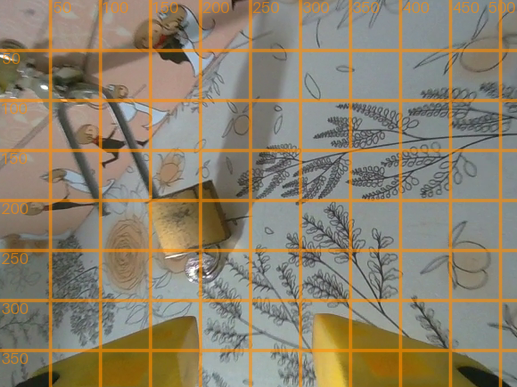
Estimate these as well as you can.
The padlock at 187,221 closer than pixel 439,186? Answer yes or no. no
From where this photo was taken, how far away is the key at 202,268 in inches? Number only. 5.9
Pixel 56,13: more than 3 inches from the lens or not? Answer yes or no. yes
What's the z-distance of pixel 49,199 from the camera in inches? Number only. 7.3
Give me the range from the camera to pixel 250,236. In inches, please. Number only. 5.7
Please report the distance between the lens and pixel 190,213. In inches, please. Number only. 5.5
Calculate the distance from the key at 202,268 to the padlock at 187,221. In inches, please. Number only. 0.9
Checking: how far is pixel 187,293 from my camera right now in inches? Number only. 6.3
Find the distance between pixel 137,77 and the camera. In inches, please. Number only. 6.0
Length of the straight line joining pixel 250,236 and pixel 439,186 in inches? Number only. 2.9
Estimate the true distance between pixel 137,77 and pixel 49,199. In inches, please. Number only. 3.5
